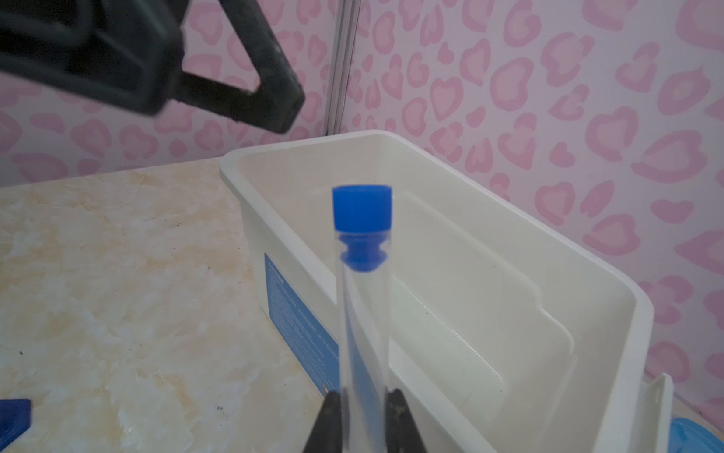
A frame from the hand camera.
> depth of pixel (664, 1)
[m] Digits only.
0.354
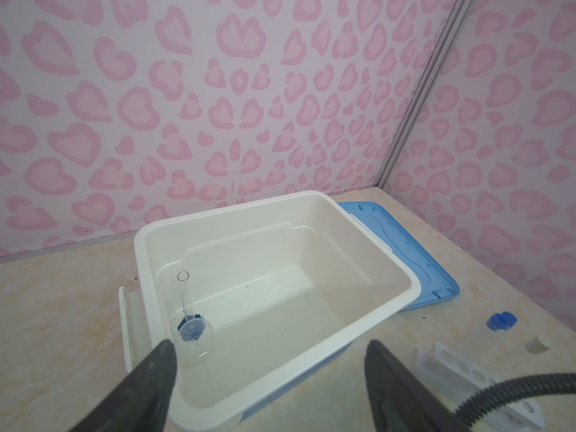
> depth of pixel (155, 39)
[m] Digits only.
0.384
